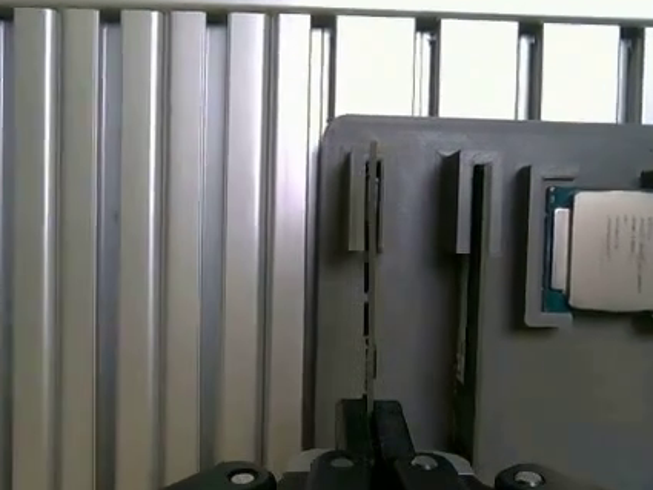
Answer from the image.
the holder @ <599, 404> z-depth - 22.9 cm
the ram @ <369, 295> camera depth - 22.3 cm
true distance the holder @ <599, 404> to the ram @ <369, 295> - 9.8 cm
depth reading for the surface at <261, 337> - 23.2 cm
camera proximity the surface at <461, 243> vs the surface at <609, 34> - The surface at <461, 243>
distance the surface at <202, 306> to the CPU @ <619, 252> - 15.4 cm
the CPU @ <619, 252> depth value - 21.4 cm
